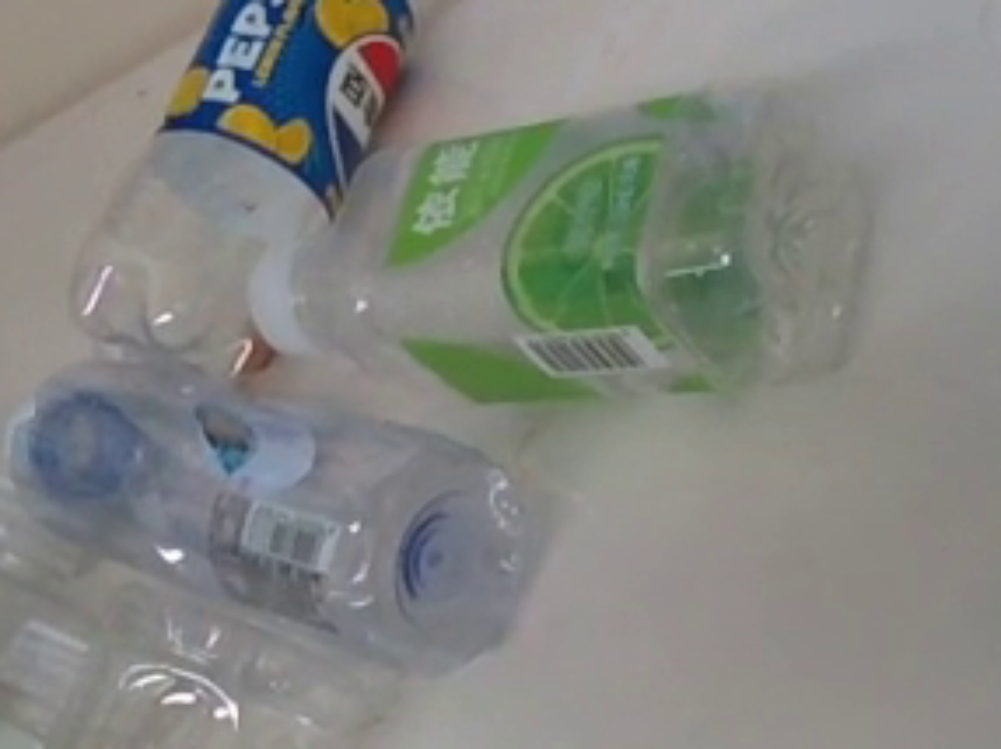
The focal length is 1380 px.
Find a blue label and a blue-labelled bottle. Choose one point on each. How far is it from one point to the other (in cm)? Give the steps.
Blue label: pixel (295, 64), depth ≈ 40.0 cm
Blue-labelled bottle: pixel (351, 526), depth ≈ 29.8 cm
Offset in the image plane ≈ 14.2 cm
Depth offset = 40.0 − 29.8 = 10.2 cm
Distance = √(offset in the image plane² + depth offset²) = √(14.2² + 10.2²) = 17.5 cm
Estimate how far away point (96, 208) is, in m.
0.523
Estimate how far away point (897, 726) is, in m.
0.270
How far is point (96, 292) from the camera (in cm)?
38.0
